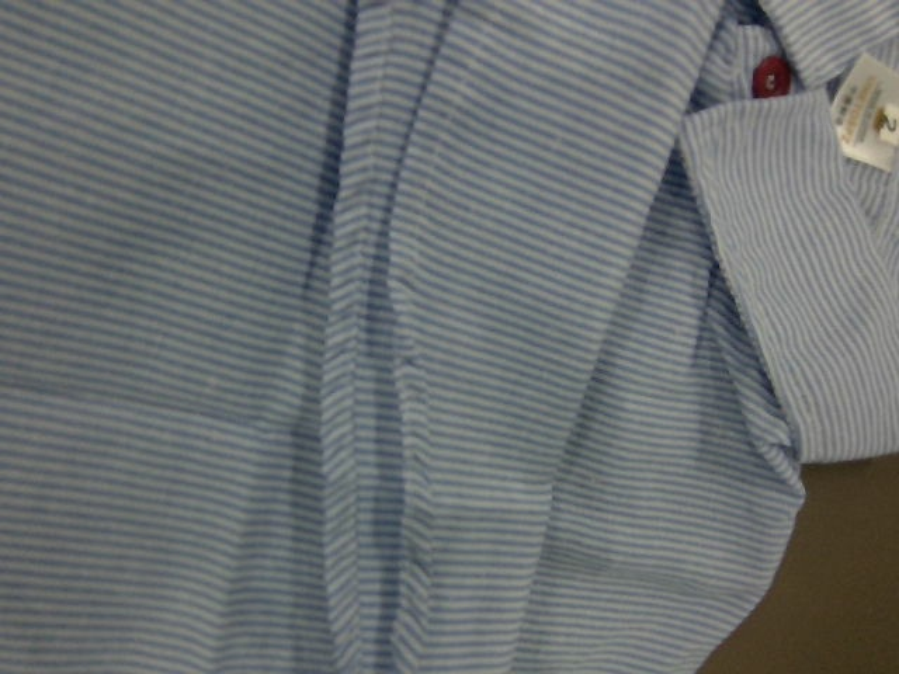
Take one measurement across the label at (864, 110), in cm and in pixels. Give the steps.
Real size ≈ 2.9 cm
Opposite edges: (864, 52), (864, 163)
Size in the image = 163 − 52 = 111 px
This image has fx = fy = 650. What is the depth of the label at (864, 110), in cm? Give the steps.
Distance from the camera = focal length × real size / size in the image = 650 × 2.9 / 111 = 17.0 cm
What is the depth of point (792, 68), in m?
0.16
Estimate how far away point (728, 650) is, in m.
0.19
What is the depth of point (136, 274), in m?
0.13
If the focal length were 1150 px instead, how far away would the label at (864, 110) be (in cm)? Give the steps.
Distance from the camera = focal length × real size / size in the image = 1150 × 2.9 / 111 = 30.0 cm
